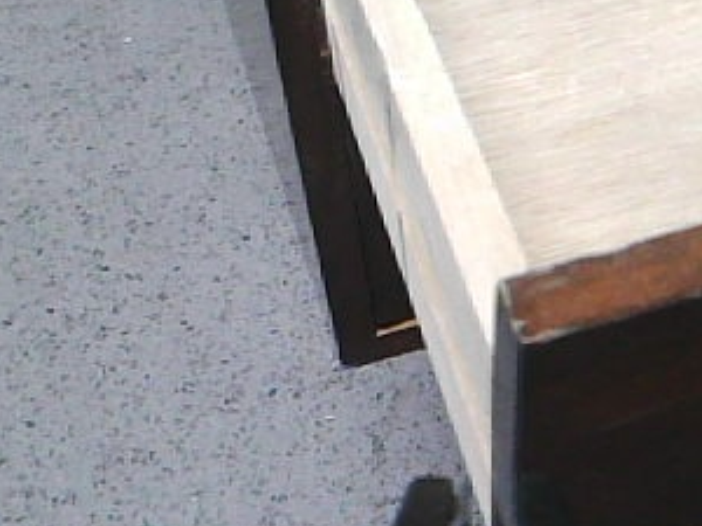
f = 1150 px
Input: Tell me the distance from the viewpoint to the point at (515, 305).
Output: 13.3 centimeters
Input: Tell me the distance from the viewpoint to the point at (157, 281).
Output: 38.4 centimeters
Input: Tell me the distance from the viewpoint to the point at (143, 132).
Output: 42.8 centimeters
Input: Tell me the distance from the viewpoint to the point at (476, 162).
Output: 17.1 centimeters
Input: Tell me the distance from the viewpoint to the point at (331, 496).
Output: 32.9 centimeters
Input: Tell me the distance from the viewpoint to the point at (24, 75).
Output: 45.3 centimeters
